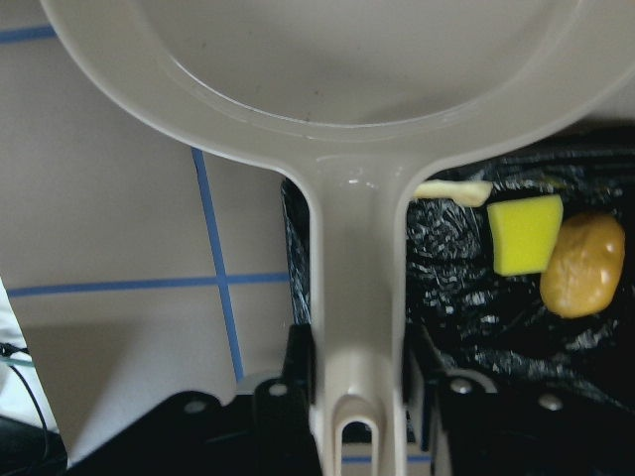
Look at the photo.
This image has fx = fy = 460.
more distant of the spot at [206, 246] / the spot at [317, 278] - the spot at [206, 246]
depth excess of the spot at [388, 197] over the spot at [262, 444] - 0.069 m
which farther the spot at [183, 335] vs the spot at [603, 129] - the spot at [183, 335]
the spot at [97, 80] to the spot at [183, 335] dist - 0.409 m
